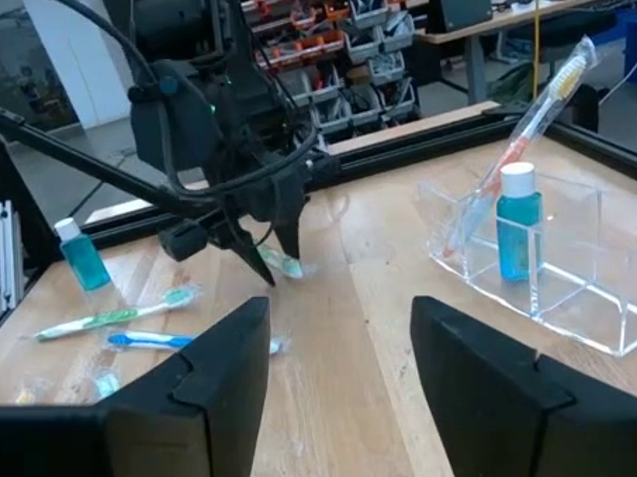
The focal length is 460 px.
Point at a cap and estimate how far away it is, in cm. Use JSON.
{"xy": [516, 172], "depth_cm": 33.0}
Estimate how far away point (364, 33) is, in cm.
205.0
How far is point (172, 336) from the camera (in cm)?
42.2
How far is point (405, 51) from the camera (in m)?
2.096
